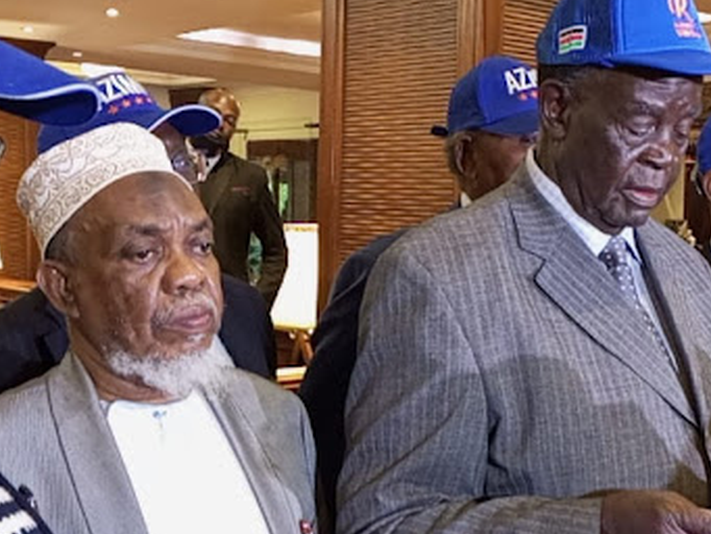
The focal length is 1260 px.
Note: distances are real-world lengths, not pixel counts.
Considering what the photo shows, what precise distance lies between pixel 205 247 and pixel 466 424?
54 centimetres

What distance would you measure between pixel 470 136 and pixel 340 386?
1134mm

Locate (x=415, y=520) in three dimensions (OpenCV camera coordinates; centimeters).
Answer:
(7, 29, 144)

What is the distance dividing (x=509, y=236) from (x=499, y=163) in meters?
1.40

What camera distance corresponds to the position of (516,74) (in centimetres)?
302

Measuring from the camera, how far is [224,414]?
172cm

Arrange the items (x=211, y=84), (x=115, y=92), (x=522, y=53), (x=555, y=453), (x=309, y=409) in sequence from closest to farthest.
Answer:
(x=555, y=453) < (x=309, y=409) < (x=115, y=92) < (x=522, y=53) < (x=211, y=84)

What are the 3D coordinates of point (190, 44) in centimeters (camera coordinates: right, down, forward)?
(-152, -205, 1192)

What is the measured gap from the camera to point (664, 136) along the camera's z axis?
1.60 m

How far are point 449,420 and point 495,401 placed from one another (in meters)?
0.07

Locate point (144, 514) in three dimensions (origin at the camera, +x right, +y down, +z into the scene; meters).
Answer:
(-0.26, 0.31, 1.57)

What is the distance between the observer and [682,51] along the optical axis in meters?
1.59

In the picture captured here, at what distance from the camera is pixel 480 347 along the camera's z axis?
1486 mm

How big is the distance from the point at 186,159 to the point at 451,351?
4.69 ft

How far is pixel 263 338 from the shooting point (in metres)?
2.48

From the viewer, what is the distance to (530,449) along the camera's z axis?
1.48 metres

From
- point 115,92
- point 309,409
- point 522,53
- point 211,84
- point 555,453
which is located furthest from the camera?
point 211,84

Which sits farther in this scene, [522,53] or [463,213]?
[522,53]

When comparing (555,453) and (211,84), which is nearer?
(555,453)

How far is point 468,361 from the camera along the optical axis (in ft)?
4.84

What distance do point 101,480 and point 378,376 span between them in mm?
359

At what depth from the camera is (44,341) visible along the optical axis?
7.05 ft
